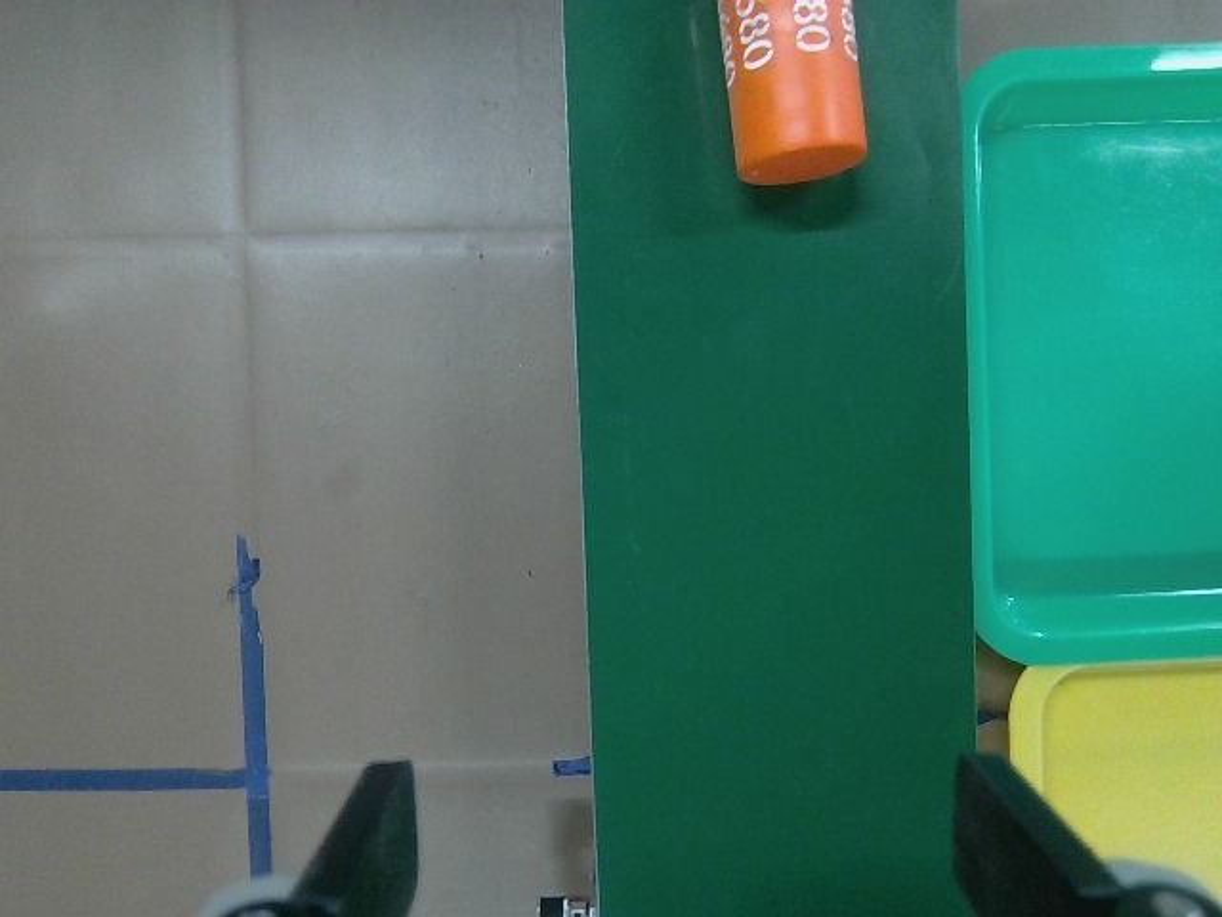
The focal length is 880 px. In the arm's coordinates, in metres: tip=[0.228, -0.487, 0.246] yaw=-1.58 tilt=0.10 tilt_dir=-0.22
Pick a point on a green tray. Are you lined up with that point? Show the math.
Green tray: pixel (1093, 144)
Where the gripper would land: (639, 617)
Error right in the image ~ 0.213 m
Error up in the image ~ 0.200 m
Image right, in the arm's axes = (cos(yaw), sin(yaw)) = (cos(-1.58), sin(-1.58)) = (-0.009, -1.000)
Image up, in the arm's axes = (-sin(yaw), cos(yaw)) = (1.000, -0.009)
Move = error right * image right + error up * image up = 0.213 * (-0.009, -1.000) + 0.200 * (1.000, -0.009) = (0.198, -0.215) m
Goal = tip + move = (0.228, -0.487) + (0.198, -0.215) = (0.426, -0.702) m
Length of the move = sqrt(0.198**2 + (-0.215)**2) = 0.292 m
Lined up (within 0.02 m)? 0.292 >= 0.02, so no
